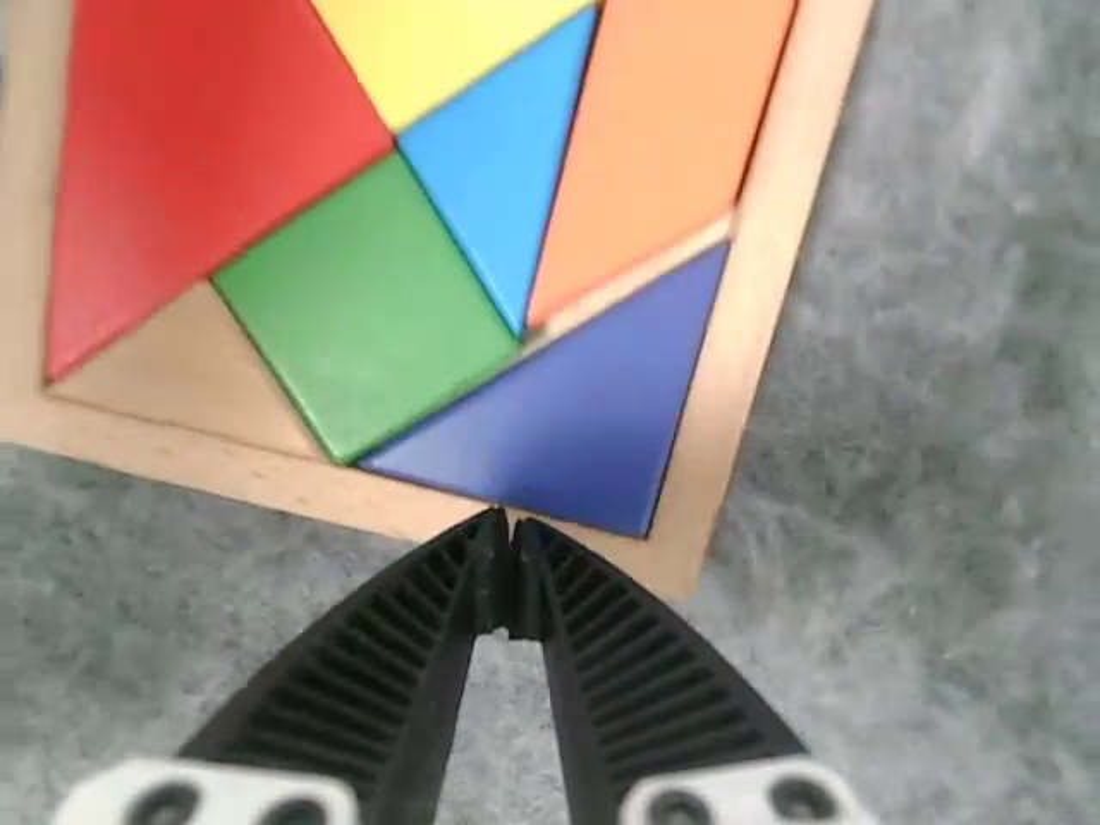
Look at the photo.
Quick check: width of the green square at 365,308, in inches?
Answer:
1.5 inches.
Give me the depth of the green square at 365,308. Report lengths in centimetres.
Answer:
13.0 centimetres.
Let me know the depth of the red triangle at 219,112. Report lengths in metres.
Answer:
0.127 metres.
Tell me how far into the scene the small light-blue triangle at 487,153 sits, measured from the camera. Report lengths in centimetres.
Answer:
12.3 centimetres.
